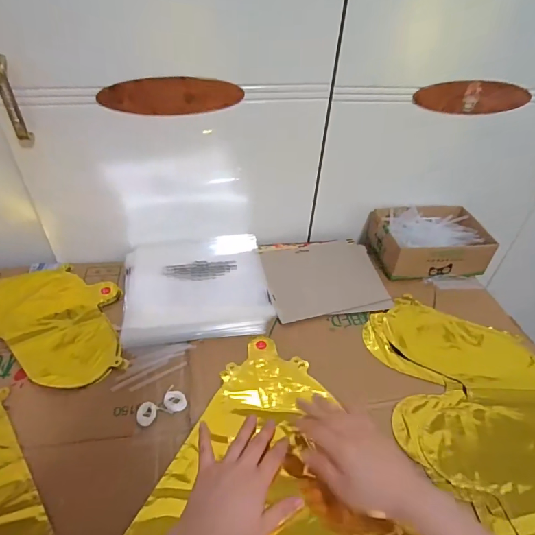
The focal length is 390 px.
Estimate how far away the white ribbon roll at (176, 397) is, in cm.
48.5
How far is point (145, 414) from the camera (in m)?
0.469
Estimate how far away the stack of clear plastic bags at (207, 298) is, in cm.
61.9
